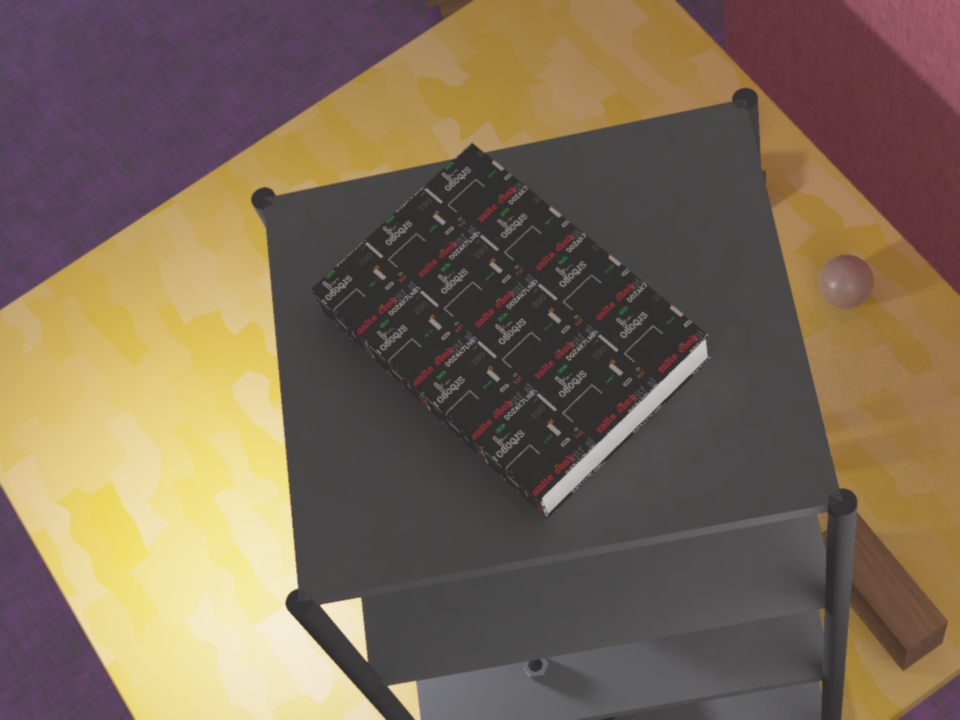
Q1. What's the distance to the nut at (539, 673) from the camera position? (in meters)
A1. I'd say 1.47 meters.

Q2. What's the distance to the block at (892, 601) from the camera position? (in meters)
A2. I'd say 1.60 meters.

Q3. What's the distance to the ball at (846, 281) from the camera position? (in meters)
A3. I'd say 1.77 meters.

